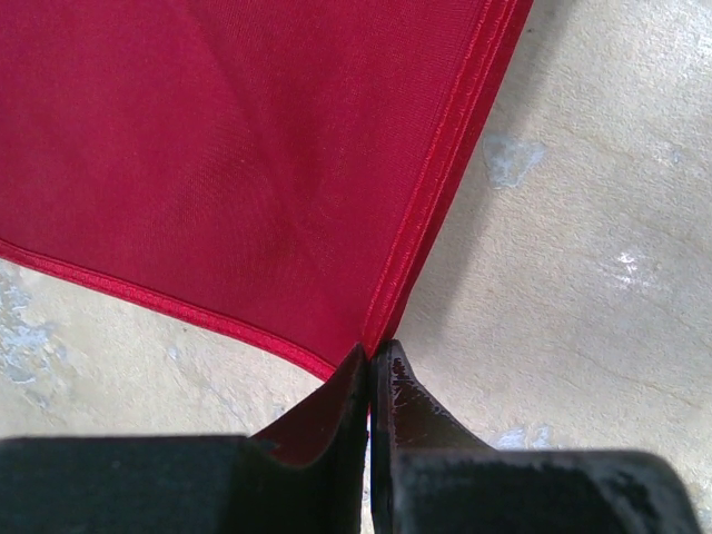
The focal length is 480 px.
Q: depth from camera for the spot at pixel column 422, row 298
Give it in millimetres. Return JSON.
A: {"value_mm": 162}
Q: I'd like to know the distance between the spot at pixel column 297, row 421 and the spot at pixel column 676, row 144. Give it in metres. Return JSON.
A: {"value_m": 0.123}
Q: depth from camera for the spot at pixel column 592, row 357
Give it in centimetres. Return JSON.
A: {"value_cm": 15.5}
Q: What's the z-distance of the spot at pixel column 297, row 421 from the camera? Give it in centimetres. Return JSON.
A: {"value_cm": 9.0}
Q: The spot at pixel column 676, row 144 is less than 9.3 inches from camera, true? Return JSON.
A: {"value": true}
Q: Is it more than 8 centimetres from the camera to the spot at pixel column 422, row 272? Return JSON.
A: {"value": true}
